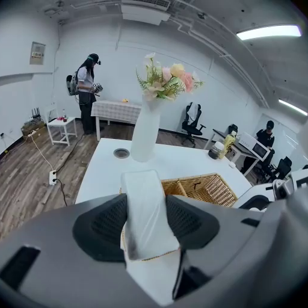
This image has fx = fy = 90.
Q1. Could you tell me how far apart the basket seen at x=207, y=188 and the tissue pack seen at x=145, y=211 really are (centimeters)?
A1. I'd say 27.6 cm.

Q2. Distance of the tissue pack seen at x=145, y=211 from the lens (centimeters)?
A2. It's about 9.1 cm away.

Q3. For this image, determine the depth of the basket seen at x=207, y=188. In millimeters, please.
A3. Roughly 282 mm.

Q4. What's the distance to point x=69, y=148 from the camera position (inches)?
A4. Its depth is about 47.7 in.

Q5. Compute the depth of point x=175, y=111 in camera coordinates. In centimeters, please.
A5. Point x=175, y=111 sits about 258.3 cm away.

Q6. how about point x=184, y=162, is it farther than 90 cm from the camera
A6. No.

